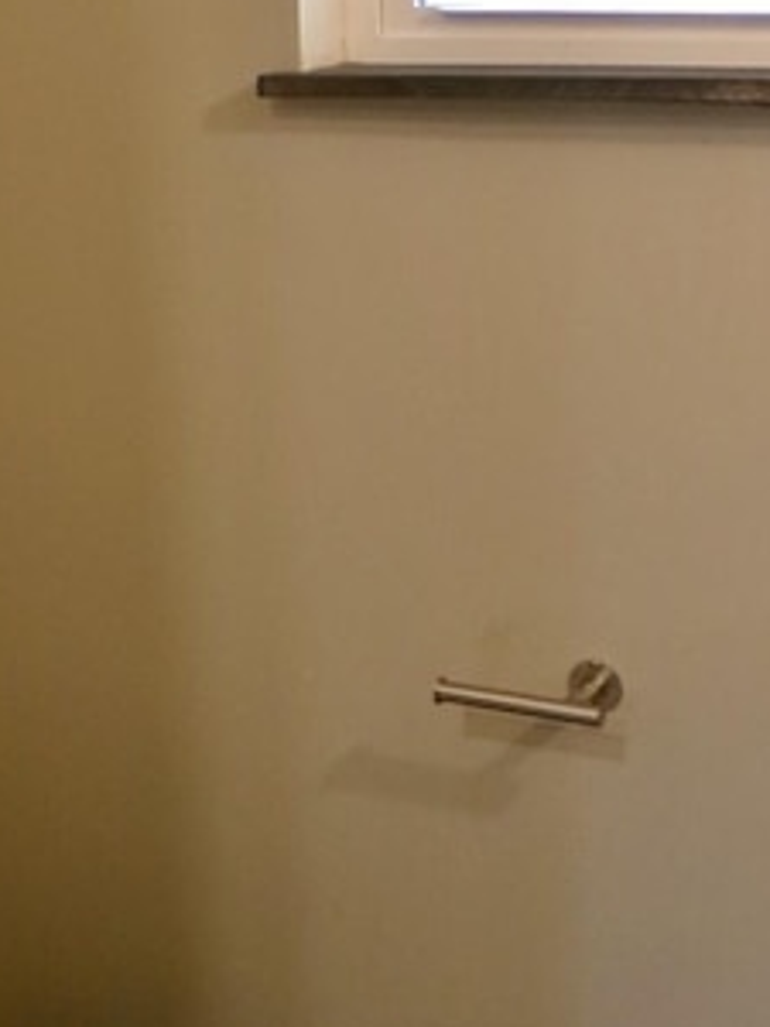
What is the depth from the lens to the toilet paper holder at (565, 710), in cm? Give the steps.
Opposite edges: (431, 694), (623, 694)
Real size across the line of sight: about 17.9 cm
Size in pixels = 623 - 431 = 192 px
Focal length: about 1940 px
Distance = focal length * real size / size in pixels = 1940 * 17.9 / 192 = 180.9 cm
